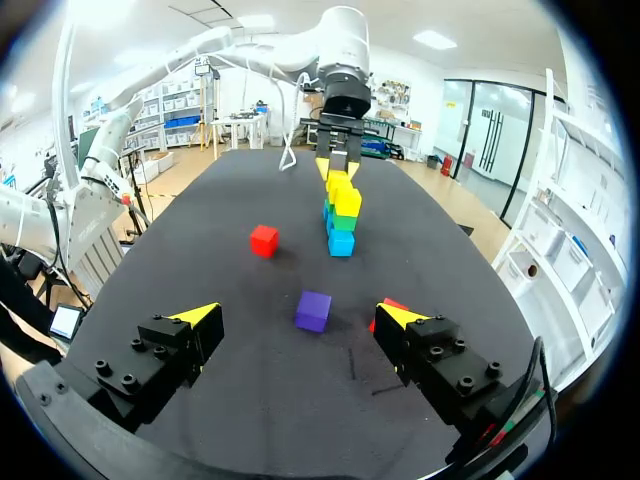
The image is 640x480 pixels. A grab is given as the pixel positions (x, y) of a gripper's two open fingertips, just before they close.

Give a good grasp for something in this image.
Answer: [[289, 310], [336, 321]]

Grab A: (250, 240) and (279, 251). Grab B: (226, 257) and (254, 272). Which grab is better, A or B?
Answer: A

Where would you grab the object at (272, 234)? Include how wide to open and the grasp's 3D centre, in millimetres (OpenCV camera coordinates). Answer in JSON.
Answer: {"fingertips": [[249, 240], [281, 250]], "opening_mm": 52, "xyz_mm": [-60, 17, 298]}

